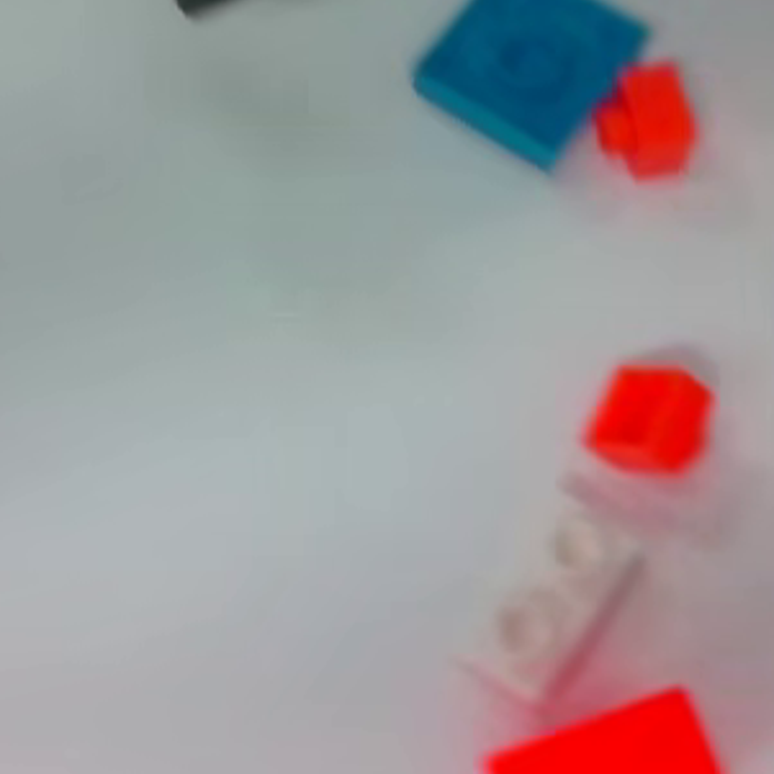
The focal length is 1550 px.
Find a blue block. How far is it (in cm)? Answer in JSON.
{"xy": [528, 57], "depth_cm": 28.4}
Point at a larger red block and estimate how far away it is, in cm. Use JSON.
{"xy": [605, 759], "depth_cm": 23.2}
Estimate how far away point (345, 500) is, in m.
0.27
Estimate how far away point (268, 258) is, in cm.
28.5
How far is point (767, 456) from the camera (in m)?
0.26
